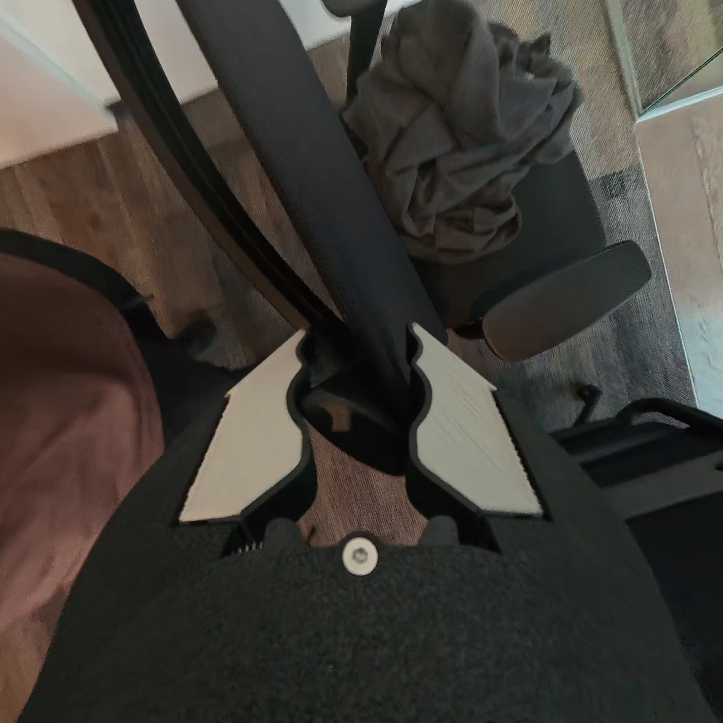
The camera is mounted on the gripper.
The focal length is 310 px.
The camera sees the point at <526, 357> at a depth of 460 millimeters.
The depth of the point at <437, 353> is 113 millimeters.
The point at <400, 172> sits 474 millimeters from the camera.
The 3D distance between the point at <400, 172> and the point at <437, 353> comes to 464 millimeters.
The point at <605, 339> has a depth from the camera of 1049 millimeters.
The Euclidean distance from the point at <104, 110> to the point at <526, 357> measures 1449 millimeters.
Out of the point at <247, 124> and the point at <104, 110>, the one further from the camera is the point at <104, 110>.
